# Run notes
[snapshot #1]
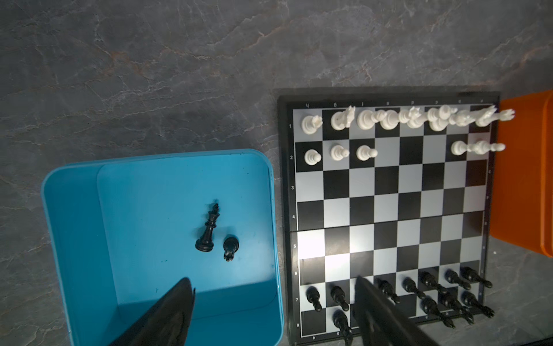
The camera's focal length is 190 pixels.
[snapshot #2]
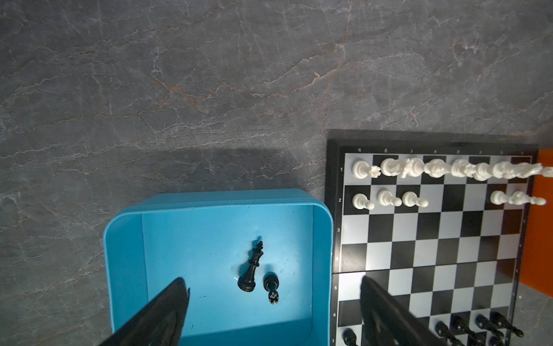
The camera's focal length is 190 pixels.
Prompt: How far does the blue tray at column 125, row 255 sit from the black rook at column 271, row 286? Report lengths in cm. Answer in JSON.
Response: {"result_cm": 14.4}

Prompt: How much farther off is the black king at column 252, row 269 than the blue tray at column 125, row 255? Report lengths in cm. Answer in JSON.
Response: {"result_cm": 4.2}

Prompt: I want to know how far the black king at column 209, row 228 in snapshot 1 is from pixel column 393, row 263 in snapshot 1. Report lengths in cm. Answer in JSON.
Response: {"result_cm": 23.0}

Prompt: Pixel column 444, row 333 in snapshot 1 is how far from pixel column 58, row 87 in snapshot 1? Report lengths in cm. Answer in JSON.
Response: {"result_cm": 57.0}

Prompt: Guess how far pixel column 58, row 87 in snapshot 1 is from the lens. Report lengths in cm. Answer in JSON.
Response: {"result_cm": 19.4}

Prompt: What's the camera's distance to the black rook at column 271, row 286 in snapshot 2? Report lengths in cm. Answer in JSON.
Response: {"result_cm": 21.5}

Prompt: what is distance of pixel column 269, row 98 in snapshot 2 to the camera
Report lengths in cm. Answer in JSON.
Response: {"result_cm": 20.7}

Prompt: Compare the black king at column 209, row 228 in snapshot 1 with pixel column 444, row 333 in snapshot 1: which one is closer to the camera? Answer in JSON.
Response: {"result": "black king at column 209, row 228 in snapshot 1"}

